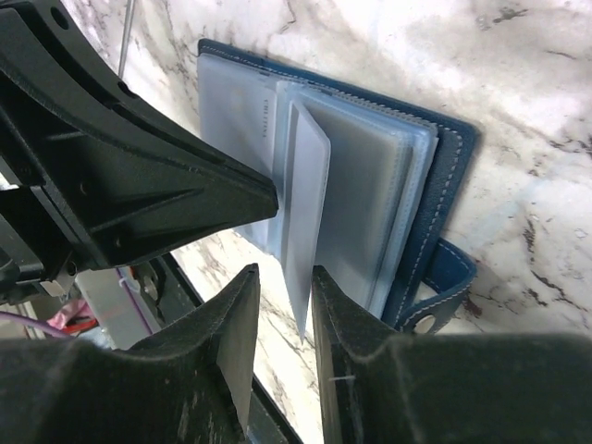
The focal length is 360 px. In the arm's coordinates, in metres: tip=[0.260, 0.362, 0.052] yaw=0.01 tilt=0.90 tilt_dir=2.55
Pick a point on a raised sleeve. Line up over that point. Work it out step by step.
Raised sleeve: pixel (307, 215)
Going straight down, the gripper lands at: (326, 251)
Gap right in the picture ≈ 0.001 m
Gap up in the picture ≈ 0.021 m
Picture right, in the arm's axes = (cos(yaw), sin(yaw)) = (cos(0.01), sin(0.01)) = (1.000, 0.010)
Picture up, in the arm's axes = (-sin(yaw), cos(yaw)) = (-0.010, 1.000)
Move = gap right × picture right + gap up × picture up = 0.001 × (1.000, 0.010) + 0.021 × (-0.010, 1.000) = (0.001, 0.021) m
Goal = tip + move = (0.260, 0.362) + (0.001, 0.021) = (0.261, 0.383) m
Length of the move = √(0.001² + 0.021²) = 0.021 m
Lined up to begin with (within 0.02 m)? 0.021 ≥ 0.02, so no
